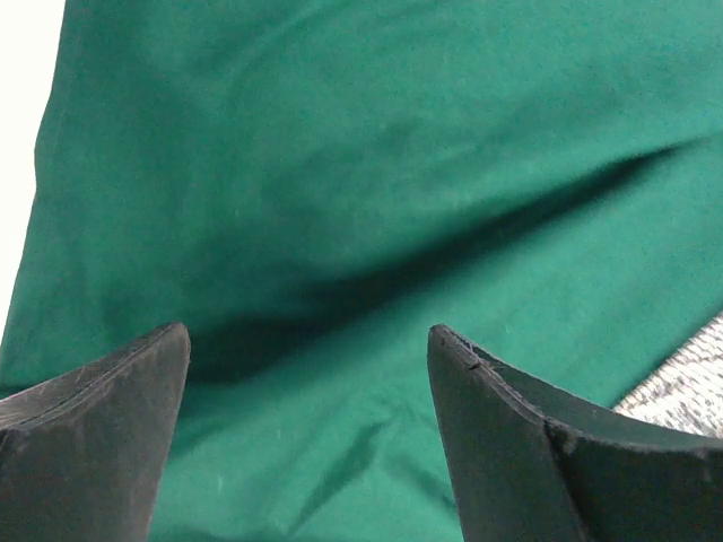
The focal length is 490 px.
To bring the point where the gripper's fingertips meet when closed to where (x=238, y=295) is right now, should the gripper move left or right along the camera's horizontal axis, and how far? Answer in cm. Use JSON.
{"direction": "left", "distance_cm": 3.8}

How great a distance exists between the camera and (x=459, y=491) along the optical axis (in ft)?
0.377

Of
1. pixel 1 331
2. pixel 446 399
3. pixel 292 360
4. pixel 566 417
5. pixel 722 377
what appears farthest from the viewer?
pixel 722 377

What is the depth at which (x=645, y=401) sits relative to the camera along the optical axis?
34.7cm

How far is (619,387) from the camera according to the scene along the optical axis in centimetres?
34.3

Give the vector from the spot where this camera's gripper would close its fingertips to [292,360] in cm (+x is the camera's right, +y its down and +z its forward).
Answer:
(-1.8, 2.6, 9.2)

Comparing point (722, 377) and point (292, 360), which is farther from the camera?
point (722, 377)

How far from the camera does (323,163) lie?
0.664 ft

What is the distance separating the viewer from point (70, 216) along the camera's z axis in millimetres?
176

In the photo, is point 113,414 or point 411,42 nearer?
point 113,414

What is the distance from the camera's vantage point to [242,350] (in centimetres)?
22.9

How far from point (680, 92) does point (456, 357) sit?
0.719 ft

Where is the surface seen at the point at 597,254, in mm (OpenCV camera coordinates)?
(129, -9, 279)

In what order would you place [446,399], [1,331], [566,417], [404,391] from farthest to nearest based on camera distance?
[404,391], [1,331], [446,399], [566,417]

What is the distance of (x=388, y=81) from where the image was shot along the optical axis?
0.198m

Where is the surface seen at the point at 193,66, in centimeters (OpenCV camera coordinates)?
(-6.0, -7.3, 17.0)

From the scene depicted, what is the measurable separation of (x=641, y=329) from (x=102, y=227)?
31.6cm

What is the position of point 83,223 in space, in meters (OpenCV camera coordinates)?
(-0.107, -0.018, 0.179)

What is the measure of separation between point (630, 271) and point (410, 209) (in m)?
0.153

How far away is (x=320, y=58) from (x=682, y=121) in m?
0.194

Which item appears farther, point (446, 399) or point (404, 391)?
point (404, 391)

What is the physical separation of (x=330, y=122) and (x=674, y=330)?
276mm

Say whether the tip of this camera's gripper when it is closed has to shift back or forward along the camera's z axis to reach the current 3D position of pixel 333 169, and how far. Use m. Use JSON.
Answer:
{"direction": "forward", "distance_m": 0.057}

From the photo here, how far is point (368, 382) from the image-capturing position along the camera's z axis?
26.4 cm

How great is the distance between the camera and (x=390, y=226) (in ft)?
0.741

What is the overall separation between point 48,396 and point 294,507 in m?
0.238

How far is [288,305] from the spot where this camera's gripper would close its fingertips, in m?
0.080
